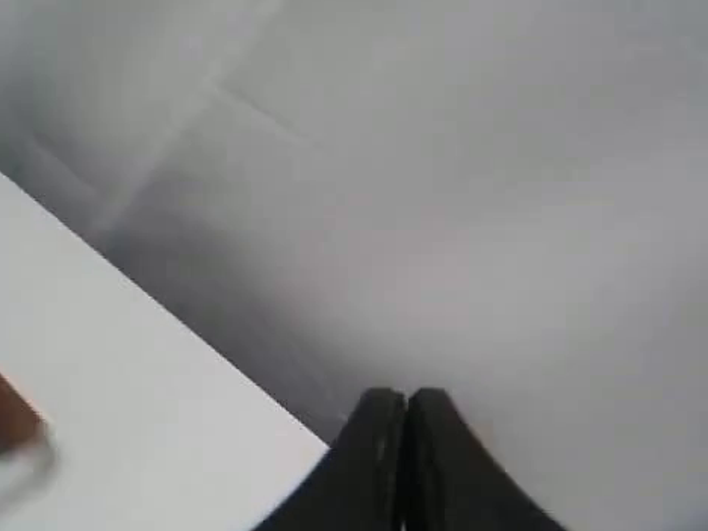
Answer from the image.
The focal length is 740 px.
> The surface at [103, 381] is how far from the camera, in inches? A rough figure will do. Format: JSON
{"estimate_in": 22}
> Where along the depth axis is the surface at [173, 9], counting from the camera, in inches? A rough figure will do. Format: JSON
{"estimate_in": 23}
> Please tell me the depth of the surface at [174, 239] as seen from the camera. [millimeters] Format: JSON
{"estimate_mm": 691}
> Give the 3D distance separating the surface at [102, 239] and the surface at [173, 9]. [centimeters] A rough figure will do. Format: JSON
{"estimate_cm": 23}
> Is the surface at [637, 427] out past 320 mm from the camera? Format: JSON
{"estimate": true}
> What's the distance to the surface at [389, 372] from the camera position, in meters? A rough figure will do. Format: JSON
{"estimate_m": 0.66}
